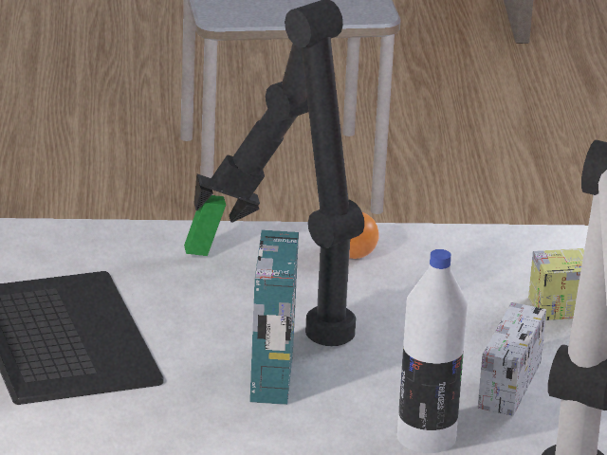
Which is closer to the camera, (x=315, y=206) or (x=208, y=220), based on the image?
(x=208, y=220)

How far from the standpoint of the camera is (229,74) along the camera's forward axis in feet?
21.431

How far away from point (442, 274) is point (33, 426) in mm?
651

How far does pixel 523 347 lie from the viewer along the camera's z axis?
4046mm

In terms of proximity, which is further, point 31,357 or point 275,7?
point 275,7

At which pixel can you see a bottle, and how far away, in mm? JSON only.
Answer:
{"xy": [432, 359], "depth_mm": 3880}

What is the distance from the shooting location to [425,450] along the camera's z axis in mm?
3956

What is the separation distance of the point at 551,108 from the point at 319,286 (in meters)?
2.352

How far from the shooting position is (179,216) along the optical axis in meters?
5.890

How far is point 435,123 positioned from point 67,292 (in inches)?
86.09

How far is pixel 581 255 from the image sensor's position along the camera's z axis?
4.323 meters

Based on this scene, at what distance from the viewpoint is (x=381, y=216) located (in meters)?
5.930

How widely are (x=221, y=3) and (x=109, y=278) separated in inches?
60.76

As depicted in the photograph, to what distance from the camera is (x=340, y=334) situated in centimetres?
419.9

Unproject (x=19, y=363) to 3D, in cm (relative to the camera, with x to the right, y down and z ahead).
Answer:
(-43.3, 20.7, 410.4)

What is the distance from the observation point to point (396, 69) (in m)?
6.596

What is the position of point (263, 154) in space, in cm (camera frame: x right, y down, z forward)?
(-6.4, -11.7, 429.2)
